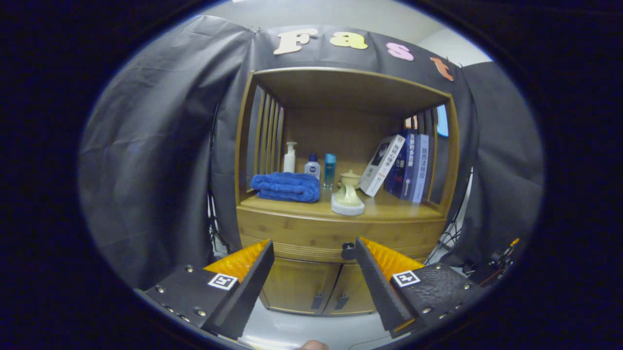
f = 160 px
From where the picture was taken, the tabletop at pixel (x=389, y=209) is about 380 mm away.
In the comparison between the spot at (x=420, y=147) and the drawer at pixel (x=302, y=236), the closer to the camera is the drawer at pixel (x=302, y=236).
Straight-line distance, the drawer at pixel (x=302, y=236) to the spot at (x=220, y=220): 630 mm.
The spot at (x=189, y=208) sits 568 mm from the camera.
